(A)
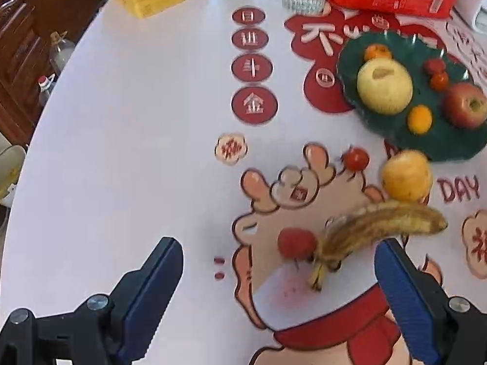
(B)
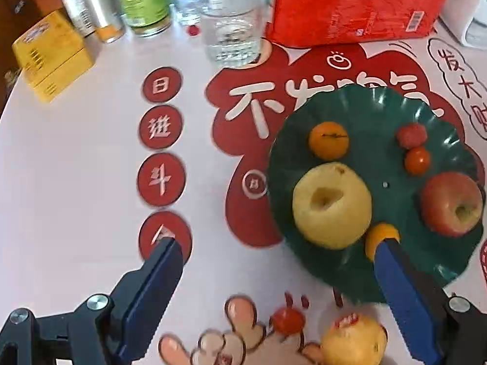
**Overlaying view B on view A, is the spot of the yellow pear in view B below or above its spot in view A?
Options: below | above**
below

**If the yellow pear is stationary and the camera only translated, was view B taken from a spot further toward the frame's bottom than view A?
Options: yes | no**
no

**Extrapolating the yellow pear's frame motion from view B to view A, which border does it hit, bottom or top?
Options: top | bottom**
top

